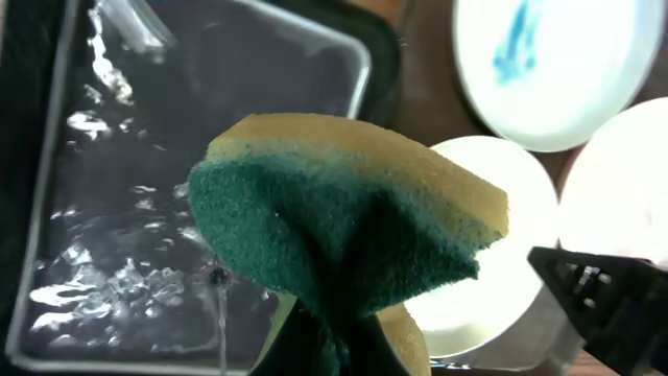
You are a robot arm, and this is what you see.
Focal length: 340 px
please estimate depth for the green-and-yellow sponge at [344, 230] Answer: In this image, the depth of the green-and-yellow sponge at [344, 230] is roughly 8.1 cm.
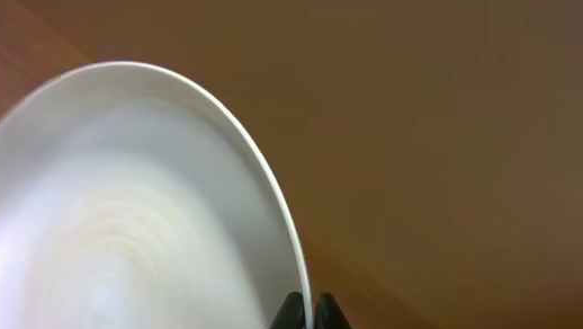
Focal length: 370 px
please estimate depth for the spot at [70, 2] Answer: In this image, the depth of the spot at [70, 2] is roughly 52.2 cm.
